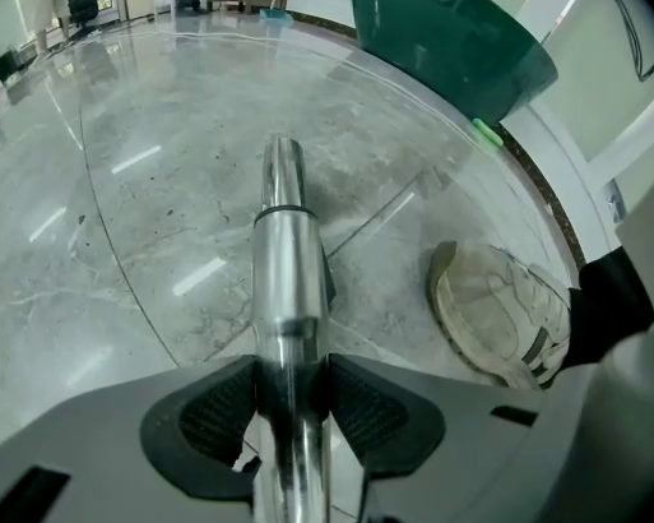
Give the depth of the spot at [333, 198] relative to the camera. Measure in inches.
Around 6.9 inches.
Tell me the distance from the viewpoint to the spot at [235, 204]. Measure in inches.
Around 5.4 inches.
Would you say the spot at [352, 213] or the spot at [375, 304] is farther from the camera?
The spot at [352, 213].
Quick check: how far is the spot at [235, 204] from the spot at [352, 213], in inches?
Around 4.0 inches.
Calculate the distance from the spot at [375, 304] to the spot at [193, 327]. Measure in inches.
Around 5.1 inches.
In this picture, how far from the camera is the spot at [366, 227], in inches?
Around 6.9 inches.
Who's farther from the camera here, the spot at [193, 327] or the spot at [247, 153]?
The spot at [247, 153].
